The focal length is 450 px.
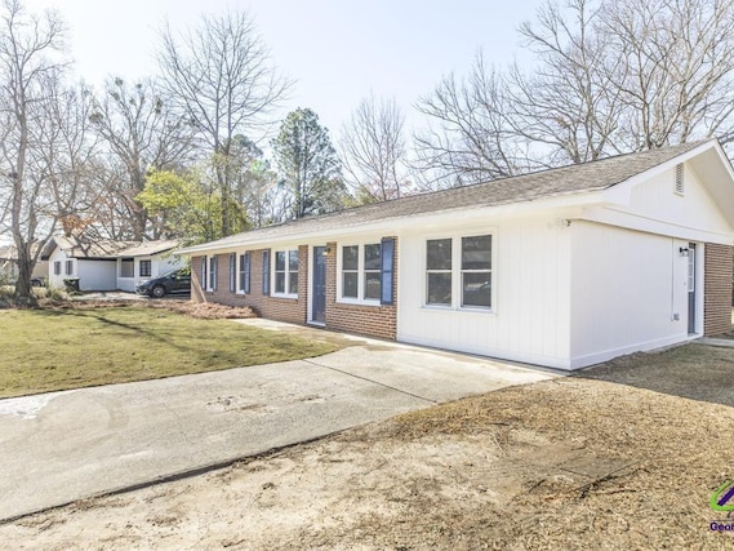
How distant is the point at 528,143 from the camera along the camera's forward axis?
70.0ft

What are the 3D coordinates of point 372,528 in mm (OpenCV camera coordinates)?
(29, 1389, 2482)

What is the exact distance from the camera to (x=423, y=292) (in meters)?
8.75

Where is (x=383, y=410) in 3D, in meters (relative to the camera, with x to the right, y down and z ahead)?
(0.18, 1.40, 4.68)

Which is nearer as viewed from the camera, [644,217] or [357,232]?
[644,217]

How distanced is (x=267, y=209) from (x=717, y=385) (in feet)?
92.0

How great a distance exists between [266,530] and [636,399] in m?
4.38

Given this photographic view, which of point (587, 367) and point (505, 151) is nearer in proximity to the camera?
point (587, 367)

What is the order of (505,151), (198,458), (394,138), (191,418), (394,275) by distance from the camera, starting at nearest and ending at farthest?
(198,458)
(191,418)
(394,275)
(505,151)
(394,138)

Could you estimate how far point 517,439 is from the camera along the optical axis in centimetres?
382

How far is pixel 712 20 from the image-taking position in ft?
55.2

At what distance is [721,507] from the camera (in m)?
2.66

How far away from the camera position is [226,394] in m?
5.34

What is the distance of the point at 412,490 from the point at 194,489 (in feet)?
4.73

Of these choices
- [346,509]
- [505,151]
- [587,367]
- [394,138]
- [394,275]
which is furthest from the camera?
[394,138]

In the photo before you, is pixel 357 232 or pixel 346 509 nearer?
pixel 346 509

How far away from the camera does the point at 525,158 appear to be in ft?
70.6

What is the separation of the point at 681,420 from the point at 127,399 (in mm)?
5795

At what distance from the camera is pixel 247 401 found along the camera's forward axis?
16.5 feet

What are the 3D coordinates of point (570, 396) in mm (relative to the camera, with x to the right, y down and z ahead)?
(2331, 1386, 5121)

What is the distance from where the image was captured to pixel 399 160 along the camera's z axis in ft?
88.5

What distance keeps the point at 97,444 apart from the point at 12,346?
6.35 m

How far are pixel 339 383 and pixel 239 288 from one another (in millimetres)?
11188
